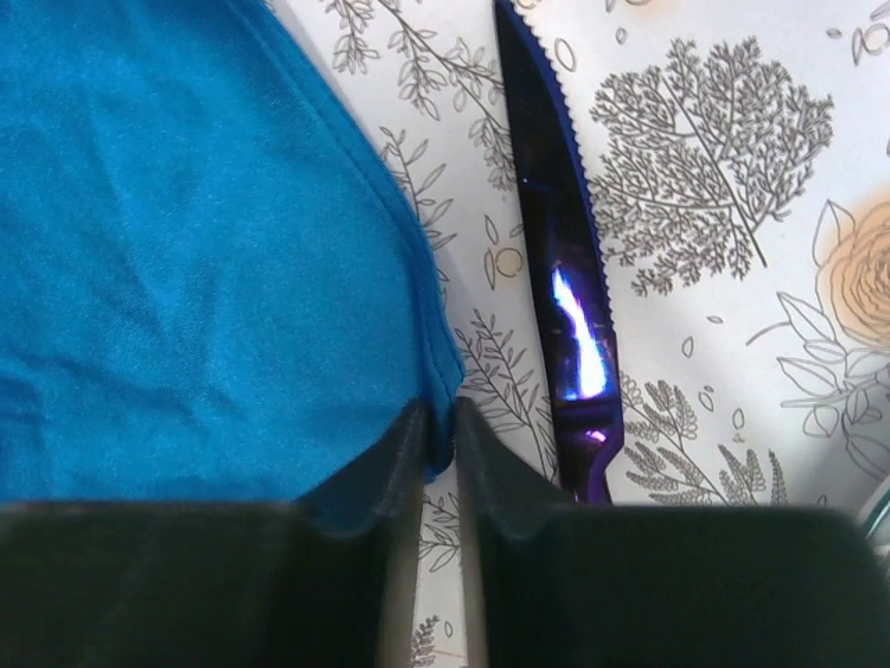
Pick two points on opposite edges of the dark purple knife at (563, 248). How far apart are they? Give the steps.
Actual size ≈ 1.8 cm
Endpoints: (528, 254), (598, 244)
Size in pixels = √((598 − 528)² + (254 − 244)²) = 71 px
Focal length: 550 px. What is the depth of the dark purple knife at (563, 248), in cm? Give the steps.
Depth = focal length × actual size / size in pixels = 550 × 1.8 / 71 = 13.9 cm
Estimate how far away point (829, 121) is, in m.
0.131
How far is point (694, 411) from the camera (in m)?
0.148
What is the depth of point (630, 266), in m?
0.142
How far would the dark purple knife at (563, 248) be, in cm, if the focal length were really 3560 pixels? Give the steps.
Depth = focal length × actual size / size in pixels = 3560 × 1.8 / 71 = 90.3 cm
